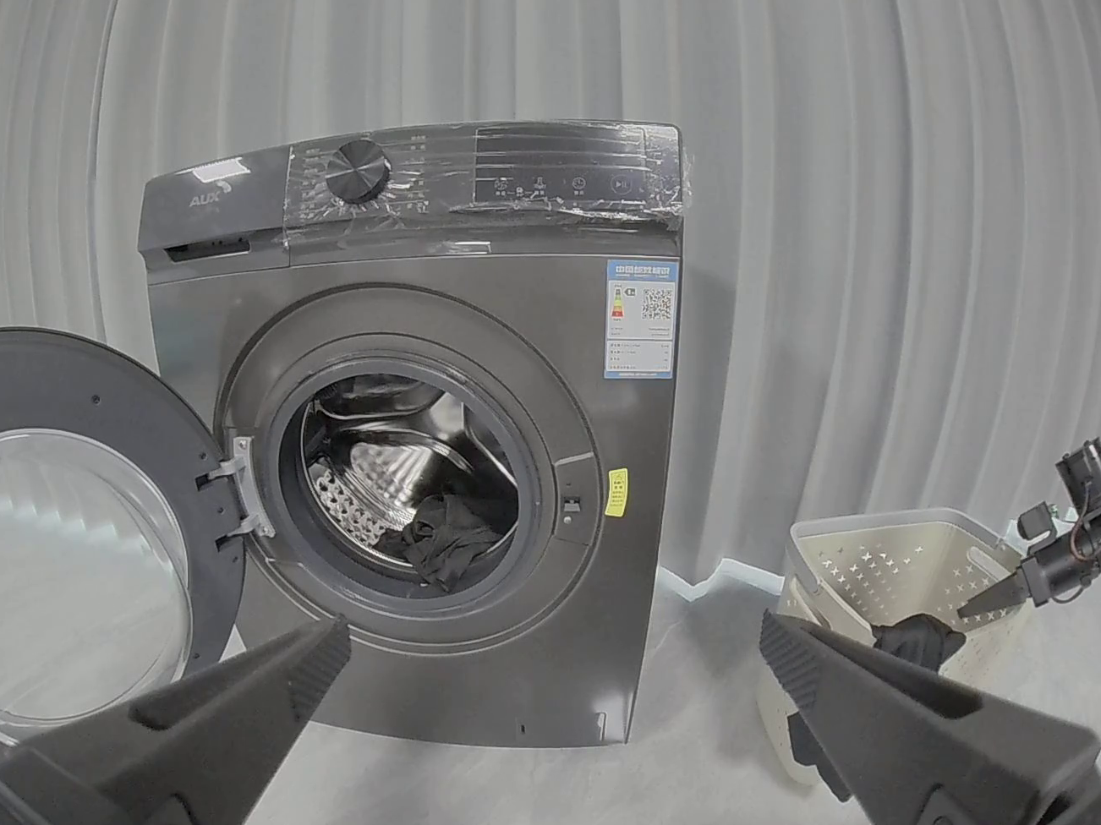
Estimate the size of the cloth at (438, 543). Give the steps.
Real span: about 11.7 cm
Endpoints: (415, 568), (471, 508)
Span in pixels = sqrt((471 - 415)^2 + (568 - 508)^2) = 82 px
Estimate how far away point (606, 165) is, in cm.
35.8
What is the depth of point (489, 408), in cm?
43.0
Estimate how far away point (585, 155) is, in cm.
35.8
